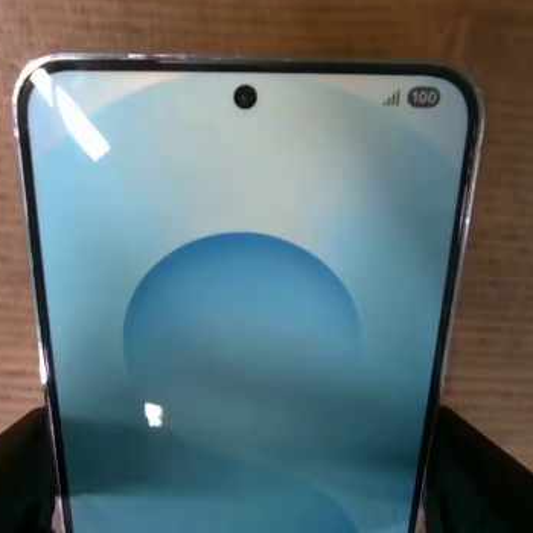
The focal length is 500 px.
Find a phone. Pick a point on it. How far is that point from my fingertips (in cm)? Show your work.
Where the fingertips would meet: pixel (241, 435), depth ≈ 9.5 cm
Phone: pixel (250, 185), depth ≈ 7.5 cm
Ahead = object depth - fingertip depth = 7.5 - 9.5 = -2.0 cm
Right of the fingertips ≈ 0.2 cm
Down from the fingertips ≈ -4.5 cm
Distance = sqrt(ahead^2 + right^2 + down^2) = sqrt((-2.0)^2 + 0.2^2 + (-4.5)^2) = 4.9 cm
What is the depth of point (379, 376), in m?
0.085
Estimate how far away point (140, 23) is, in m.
0.078
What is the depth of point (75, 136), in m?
0.074
